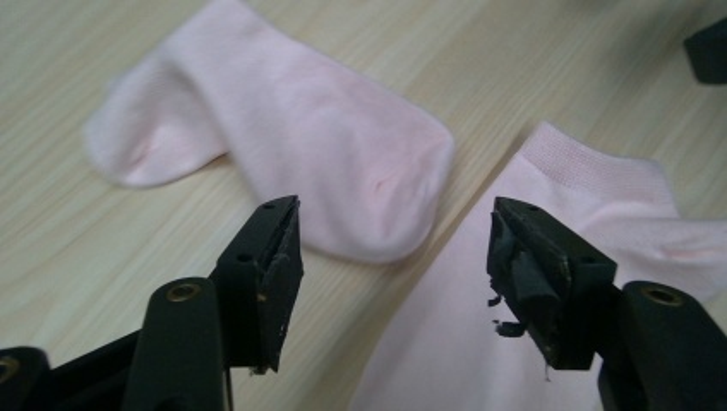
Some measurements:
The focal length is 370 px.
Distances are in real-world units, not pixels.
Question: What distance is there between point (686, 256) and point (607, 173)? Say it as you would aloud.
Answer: Five centimetres

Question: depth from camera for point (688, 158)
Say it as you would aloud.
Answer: Seventeen centimetres

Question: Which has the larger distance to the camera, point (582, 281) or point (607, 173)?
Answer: Point (607, 173)

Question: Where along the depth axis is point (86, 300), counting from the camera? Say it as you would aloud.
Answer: Fifteen centimetres

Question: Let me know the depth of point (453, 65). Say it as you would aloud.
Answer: Nineteen centimetres

